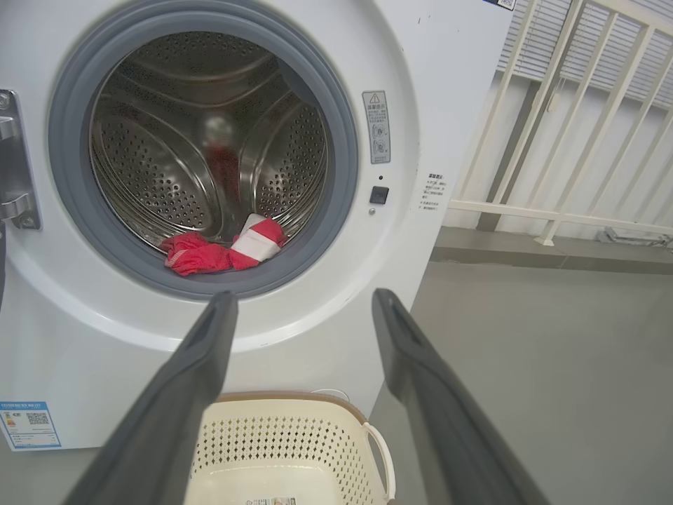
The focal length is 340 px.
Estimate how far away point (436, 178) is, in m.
0.43
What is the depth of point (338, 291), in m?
0.50
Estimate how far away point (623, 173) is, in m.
1.63
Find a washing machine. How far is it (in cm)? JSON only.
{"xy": [117, 123], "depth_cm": 67.3}
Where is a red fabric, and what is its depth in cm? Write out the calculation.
Position in the image: (195, 257)
Endpoints: (167, 257), (225, 248)
Span in the image = √((225 - 167)² + (257 - 248)²) = 59 px
Real span ≈ 8.4 cm
Distance = focal length · real span / span in the image = 340 · 8.4 / 59 = 48.4 cm
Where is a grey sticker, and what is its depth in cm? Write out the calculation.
Position in the image: (373, 97)
Endpoints: (373, 91), (382, 162)
Span in the image = √((382 - 373)² + (162 - 91)²) = 72 px
Real span ≈ 8.2 cm
Distance = focal length · real span / span in the image = 340 · 8.2 / 72 = 38.7 cm
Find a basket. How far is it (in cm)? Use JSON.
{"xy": [282, 454], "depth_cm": 59.1}
